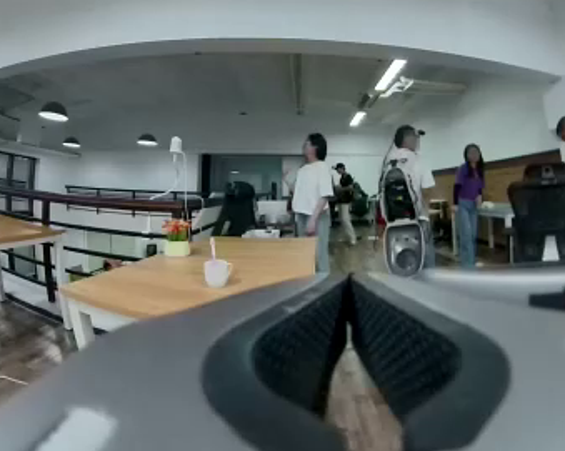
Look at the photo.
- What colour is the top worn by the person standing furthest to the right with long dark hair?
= Purple
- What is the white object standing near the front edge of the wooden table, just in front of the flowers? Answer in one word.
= Mug
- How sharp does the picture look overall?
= The picture is somewhat soft and blurry, with little fine detail.
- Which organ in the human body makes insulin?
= The pancreas
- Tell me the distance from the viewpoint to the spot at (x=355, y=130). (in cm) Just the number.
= 537
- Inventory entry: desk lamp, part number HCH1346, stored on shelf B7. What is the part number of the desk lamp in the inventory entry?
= HCH1346
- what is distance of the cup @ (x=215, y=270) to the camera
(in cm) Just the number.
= 91
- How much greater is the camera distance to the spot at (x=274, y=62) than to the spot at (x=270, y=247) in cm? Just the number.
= 240
